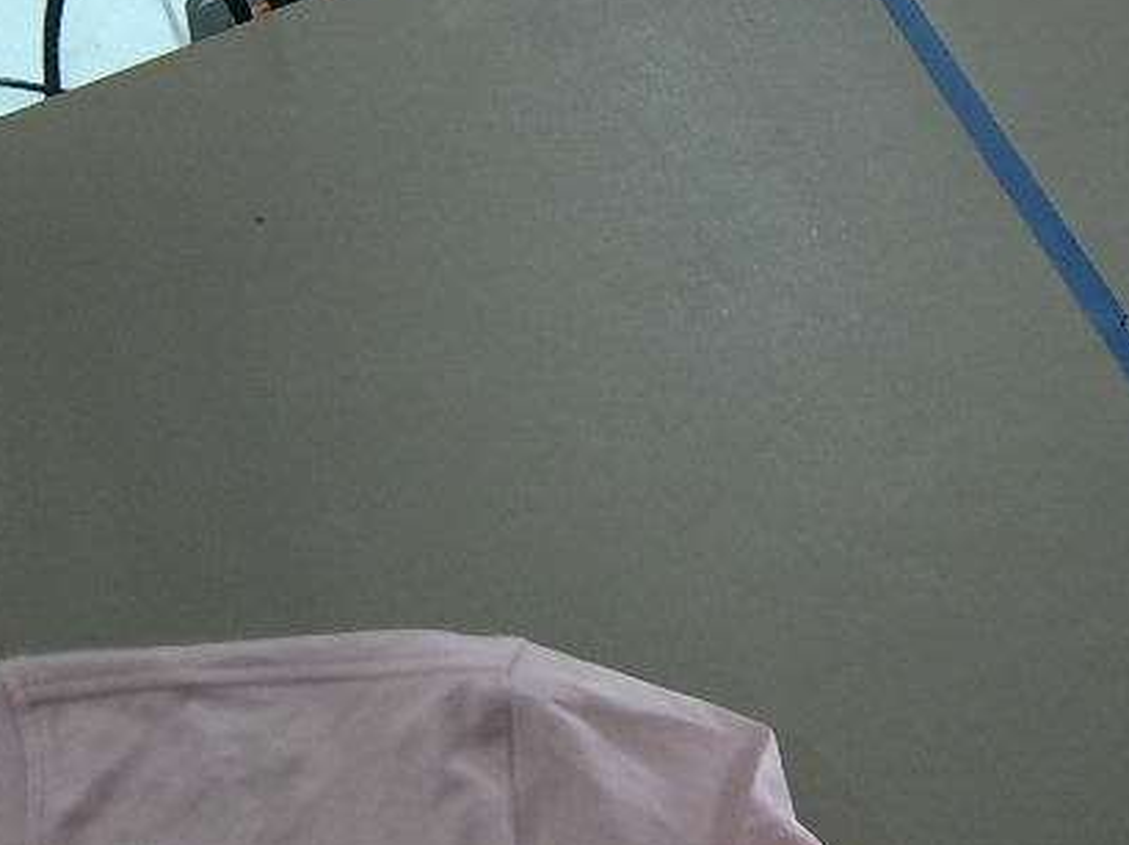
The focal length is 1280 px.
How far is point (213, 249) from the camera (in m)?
0.392
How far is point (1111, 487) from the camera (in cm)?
34.1
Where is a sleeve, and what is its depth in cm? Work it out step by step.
Location: (655, 827)
Endpoints: (518, 842), (758, 726)
Size in the image = √((758 - 518)² + (842 - 726)²) = 267 px
Physical size ≈ 6.4 cm
Distance from the camera = focal length × physical size / size in the image = 1280 × 6.4 / 267 = 30.7 cm
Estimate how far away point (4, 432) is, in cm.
36.5
